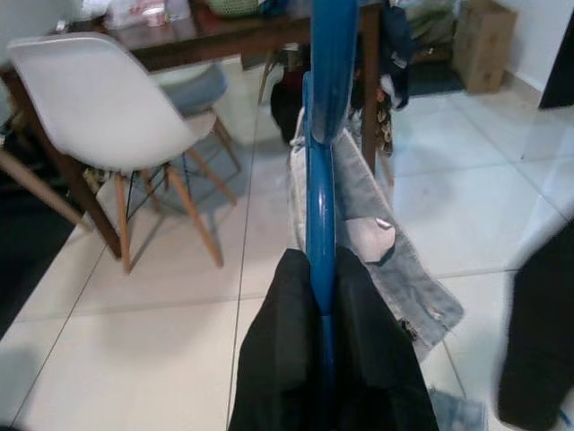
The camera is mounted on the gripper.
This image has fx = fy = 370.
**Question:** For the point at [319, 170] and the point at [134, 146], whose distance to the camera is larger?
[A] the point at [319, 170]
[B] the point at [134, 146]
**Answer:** B

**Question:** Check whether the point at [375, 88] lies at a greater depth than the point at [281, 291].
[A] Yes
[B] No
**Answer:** A

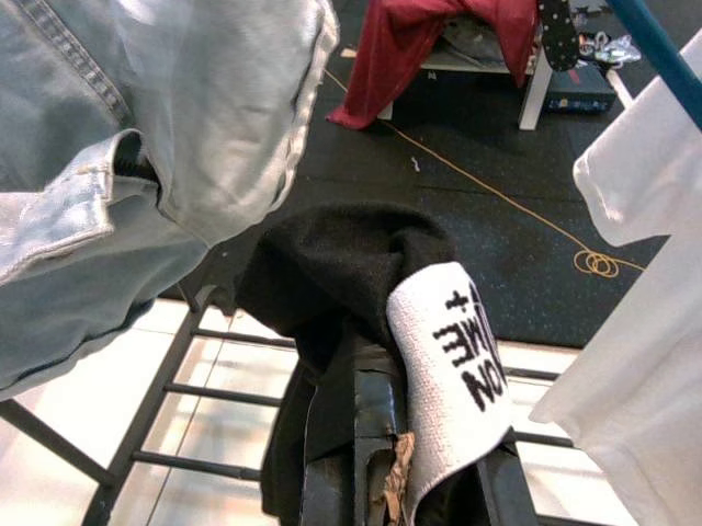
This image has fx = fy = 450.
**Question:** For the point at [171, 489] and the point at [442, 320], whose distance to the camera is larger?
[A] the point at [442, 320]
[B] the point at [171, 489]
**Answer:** B

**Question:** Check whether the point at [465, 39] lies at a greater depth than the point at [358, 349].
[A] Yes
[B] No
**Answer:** A

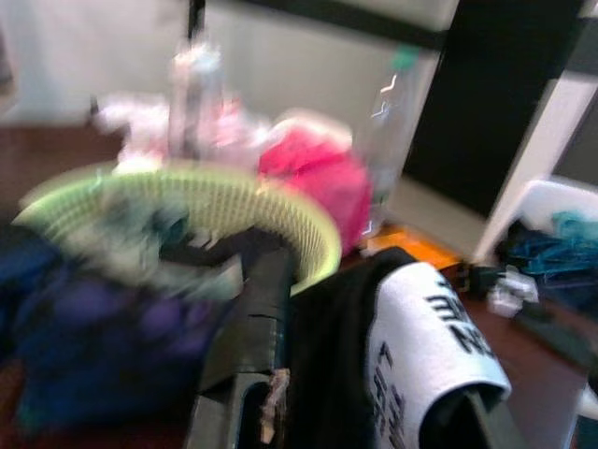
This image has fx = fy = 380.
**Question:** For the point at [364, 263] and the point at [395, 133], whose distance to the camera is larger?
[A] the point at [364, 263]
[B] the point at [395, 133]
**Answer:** B

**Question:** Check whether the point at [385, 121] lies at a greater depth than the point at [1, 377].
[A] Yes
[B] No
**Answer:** A

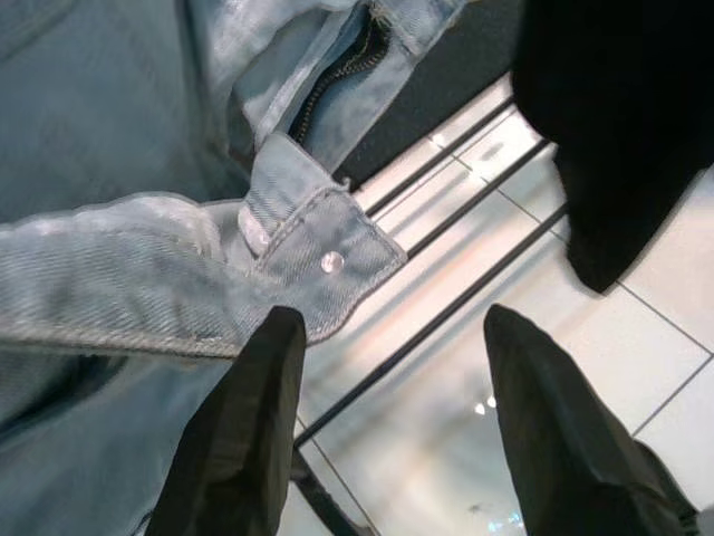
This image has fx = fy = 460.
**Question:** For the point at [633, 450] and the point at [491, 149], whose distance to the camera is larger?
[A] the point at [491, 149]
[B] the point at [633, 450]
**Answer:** A

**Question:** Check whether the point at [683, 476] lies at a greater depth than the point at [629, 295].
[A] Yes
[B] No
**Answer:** B

